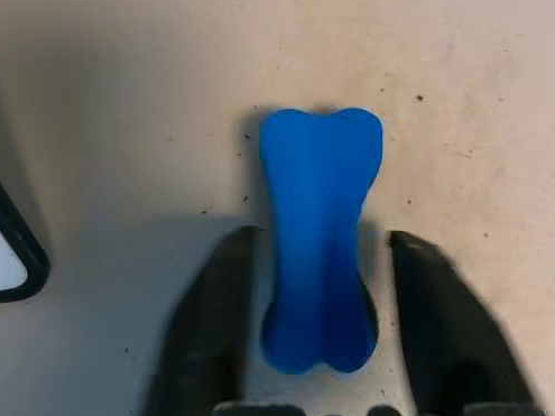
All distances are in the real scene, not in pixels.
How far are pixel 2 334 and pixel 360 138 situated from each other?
0.125 meters

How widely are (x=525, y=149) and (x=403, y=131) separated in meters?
0.037

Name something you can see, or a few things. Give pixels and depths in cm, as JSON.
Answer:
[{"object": "waisted blue eraser", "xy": [320, 157], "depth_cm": 11.4}]

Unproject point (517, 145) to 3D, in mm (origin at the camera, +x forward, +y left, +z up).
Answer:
(131, -73, 19)

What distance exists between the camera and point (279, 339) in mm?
124

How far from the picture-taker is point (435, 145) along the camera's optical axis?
133mm

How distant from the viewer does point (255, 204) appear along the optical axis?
0.446ft

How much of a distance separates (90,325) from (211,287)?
0.067 meters

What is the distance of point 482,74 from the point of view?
13.3 cm

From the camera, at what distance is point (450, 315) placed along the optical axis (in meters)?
0.085

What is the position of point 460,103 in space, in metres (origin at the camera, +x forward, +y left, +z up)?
(0.133, -0.056, 0.032)

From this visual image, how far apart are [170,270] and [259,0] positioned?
0.291 ft

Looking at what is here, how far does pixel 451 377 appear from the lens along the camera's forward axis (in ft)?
0.256

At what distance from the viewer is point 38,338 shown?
5.43 inches

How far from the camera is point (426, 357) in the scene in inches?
3.48
